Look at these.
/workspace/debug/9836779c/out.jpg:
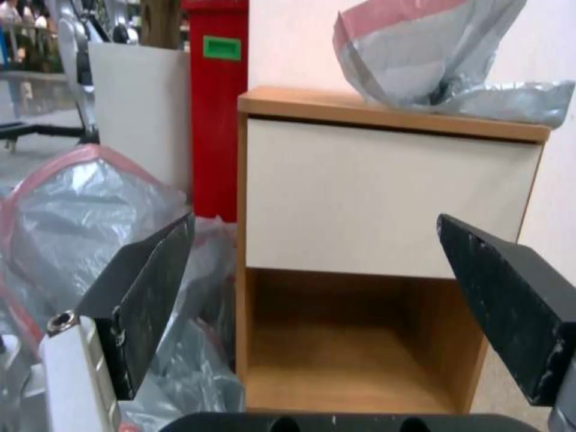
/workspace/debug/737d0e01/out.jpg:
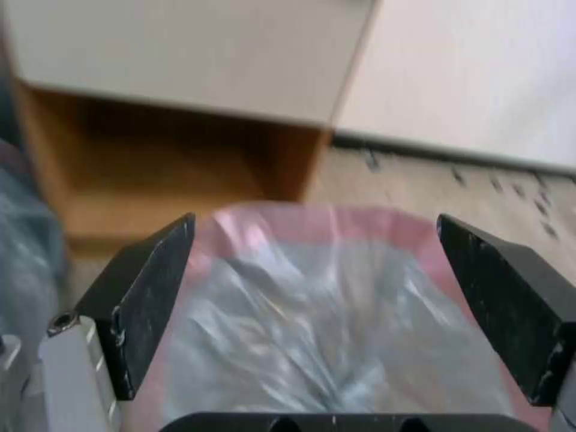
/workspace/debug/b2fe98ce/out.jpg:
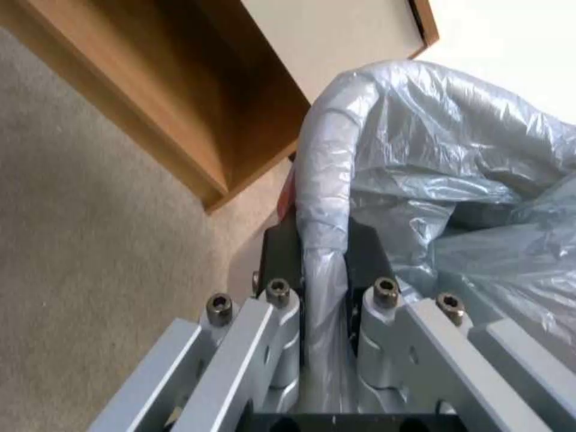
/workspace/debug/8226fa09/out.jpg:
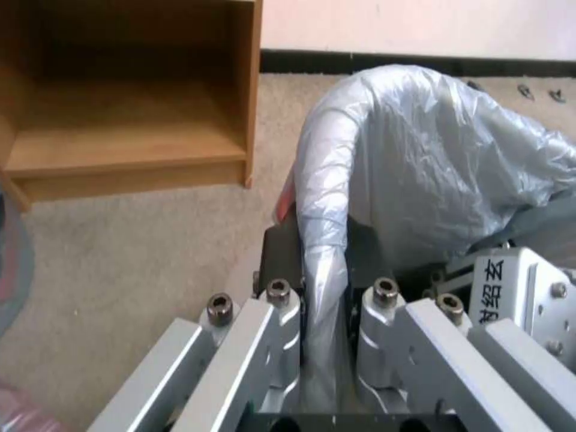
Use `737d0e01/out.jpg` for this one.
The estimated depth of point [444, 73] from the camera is 91.3 centimeters.
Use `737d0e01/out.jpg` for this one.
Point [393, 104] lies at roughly 93.3 centimeters from the camera.
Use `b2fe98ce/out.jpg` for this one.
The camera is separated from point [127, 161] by 46.9 centimeters.
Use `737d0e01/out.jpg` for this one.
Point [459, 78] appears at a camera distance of 94.3 centimeters.
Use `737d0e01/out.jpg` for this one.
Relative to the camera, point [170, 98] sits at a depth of 34.3 centimeters.
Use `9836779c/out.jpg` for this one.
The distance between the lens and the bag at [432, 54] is 32.5 centimeters.
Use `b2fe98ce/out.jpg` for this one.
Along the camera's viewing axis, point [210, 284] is 53.9 centimeters out.
